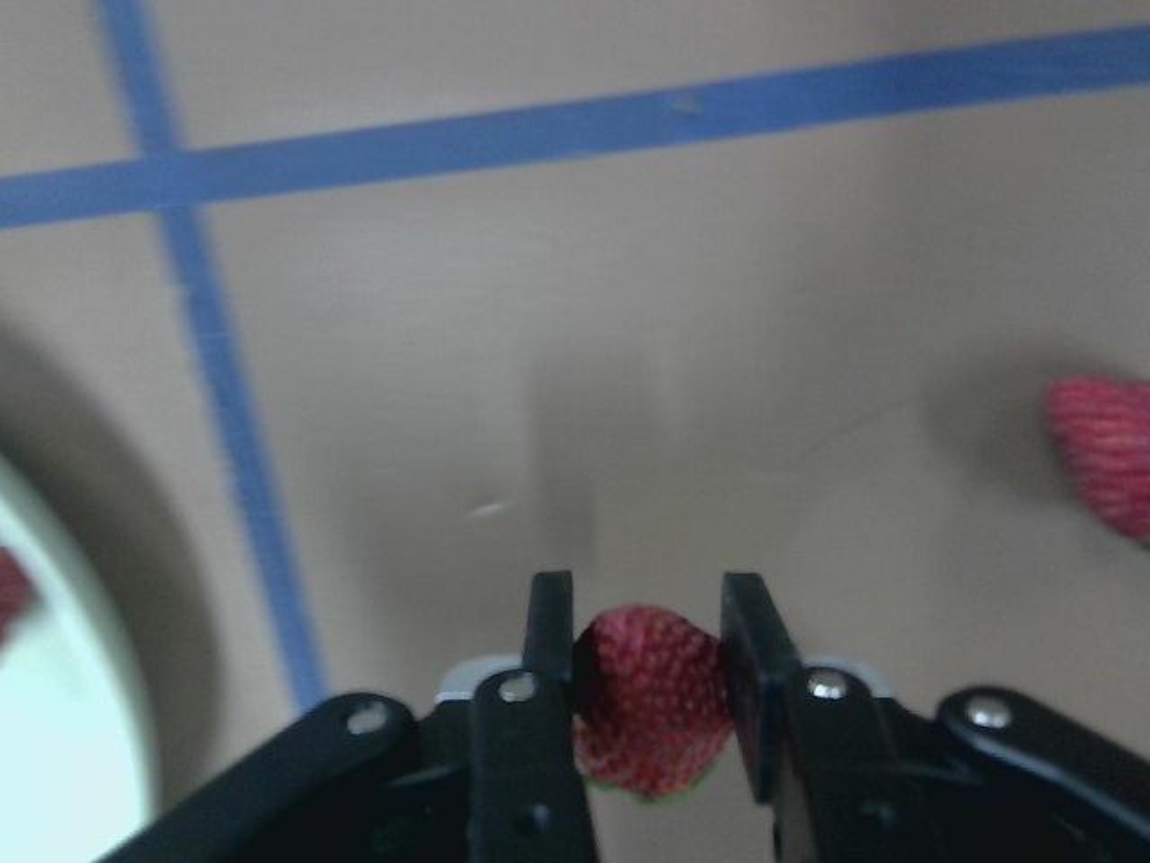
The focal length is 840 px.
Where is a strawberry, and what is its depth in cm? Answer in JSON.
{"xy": [649, 700], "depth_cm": 13.6}
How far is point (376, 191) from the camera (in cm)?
16.0
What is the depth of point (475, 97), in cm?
15.4
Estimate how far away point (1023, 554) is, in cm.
17.5
